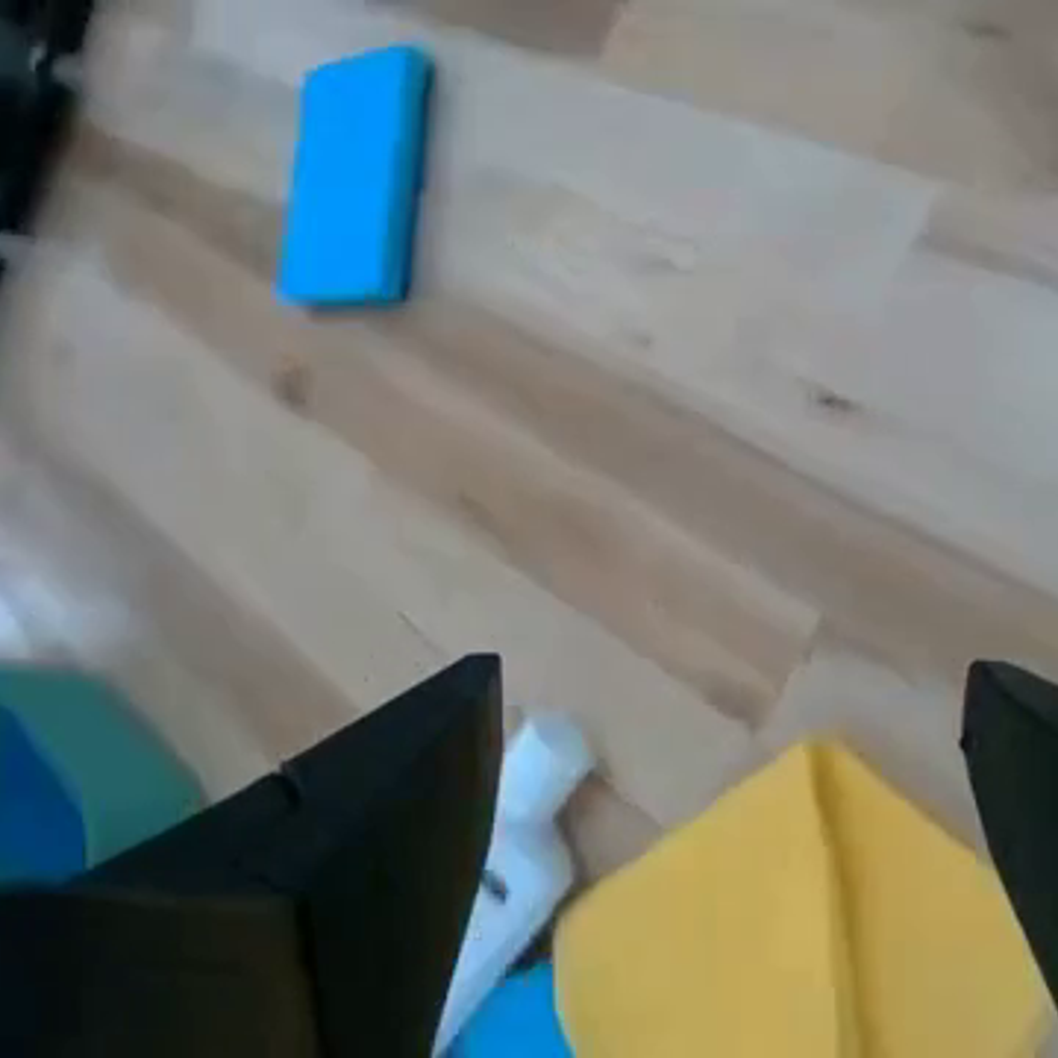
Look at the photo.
**Question:** To make the small white bottle at (545,759)'s bounding box enclose the blue sponge at (368,89) as well, do you extend it on the left or right side?
**Answer:** left

**Question:** If you crop this photo a little at a time from the top edge, which of the small white bottle at (545,759) or the blue sponge at (368,89) gets cut off first?
**Answer:** the blue sponge

**Question:** When the blue sponge at (368,89) and the small white bottle at (545,759) are slid together sideways, which edge of the small white bottle at (545,759) makes contact, left or right?
**Answer:** left

